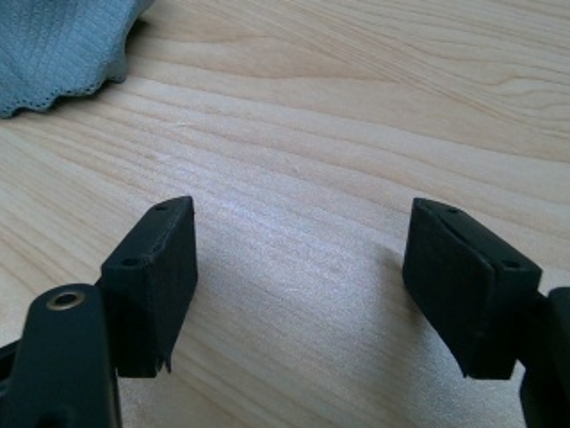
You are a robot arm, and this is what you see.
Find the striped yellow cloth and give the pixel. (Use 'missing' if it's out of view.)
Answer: missing
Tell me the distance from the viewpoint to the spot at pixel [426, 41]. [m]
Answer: 0.157
